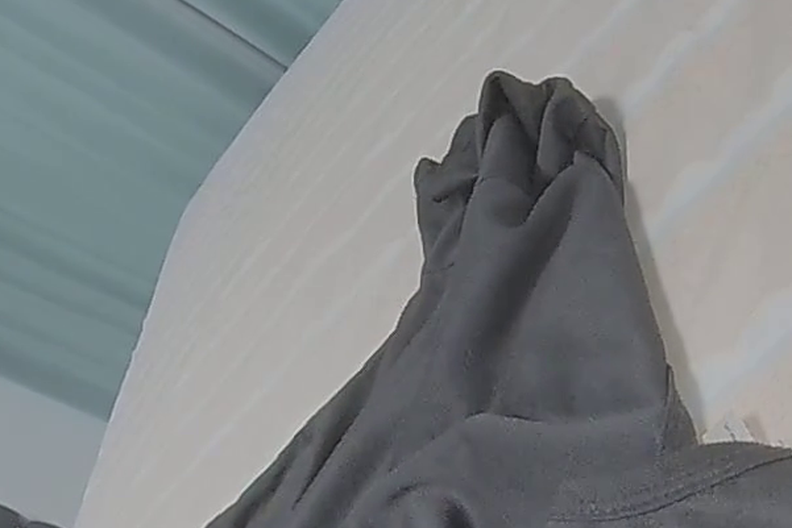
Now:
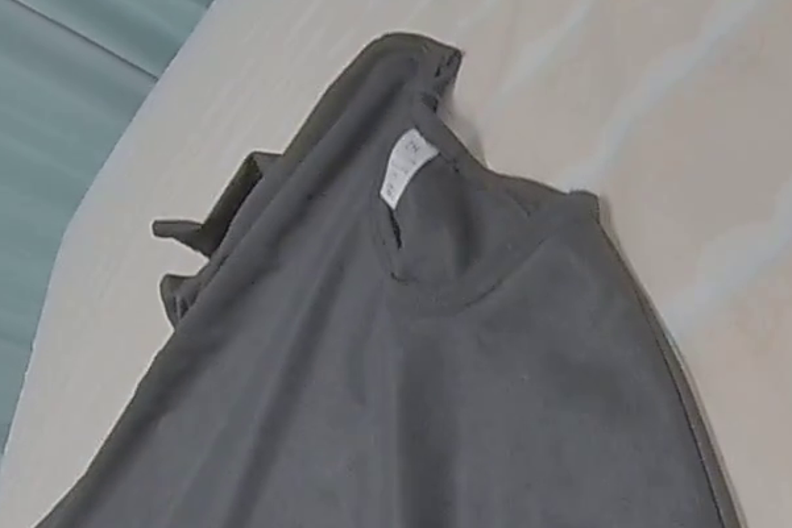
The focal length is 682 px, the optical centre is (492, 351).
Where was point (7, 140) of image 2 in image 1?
[131, 115]
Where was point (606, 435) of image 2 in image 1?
out of view
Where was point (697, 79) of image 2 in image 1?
out of view
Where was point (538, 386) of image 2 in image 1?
out of view
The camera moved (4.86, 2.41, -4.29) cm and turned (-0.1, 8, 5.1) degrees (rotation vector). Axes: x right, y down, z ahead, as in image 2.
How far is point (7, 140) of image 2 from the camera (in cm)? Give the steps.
In image 1: (131, 115)
Lens distortion: too large to triangulate
Depth by eye ~ 150.2 cm
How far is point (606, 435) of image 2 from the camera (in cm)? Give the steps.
In image 1: out of view, so can't triangulate
Depth by eye ~ 17.7 cm
